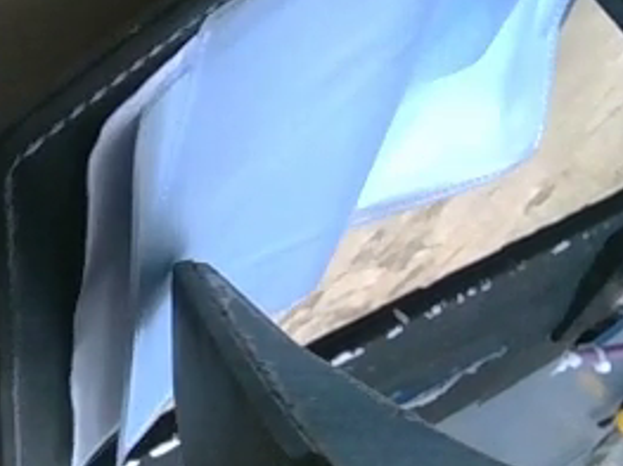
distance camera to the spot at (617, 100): 32.9 centimeters
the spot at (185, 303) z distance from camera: 12.7 centimeters
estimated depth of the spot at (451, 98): 20.4 centimeters
